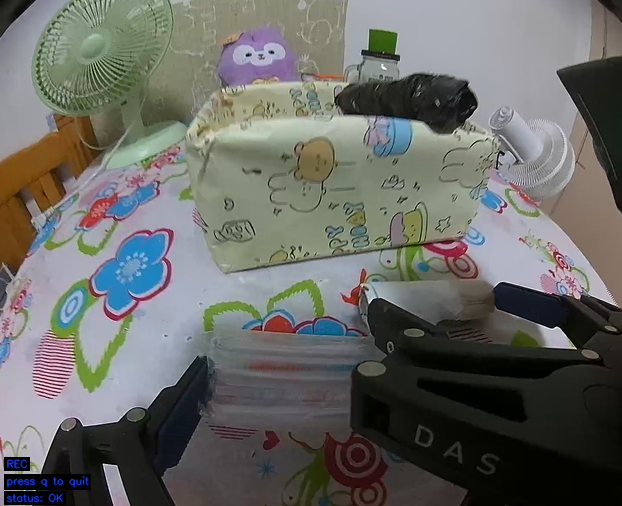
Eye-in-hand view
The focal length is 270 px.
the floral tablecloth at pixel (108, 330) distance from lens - 5.6 inches
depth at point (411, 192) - 6.1 inches
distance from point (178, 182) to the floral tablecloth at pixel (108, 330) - 7.5 inches
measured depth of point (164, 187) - 10.7 inches
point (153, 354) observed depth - 5.2 inches
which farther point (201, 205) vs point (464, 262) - point (464, 262)
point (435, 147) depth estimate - 5.3 inches
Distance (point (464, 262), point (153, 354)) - 9.1 inches
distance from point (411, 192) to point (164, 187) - 10.2 inches
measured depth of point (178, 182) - 10.9 inches
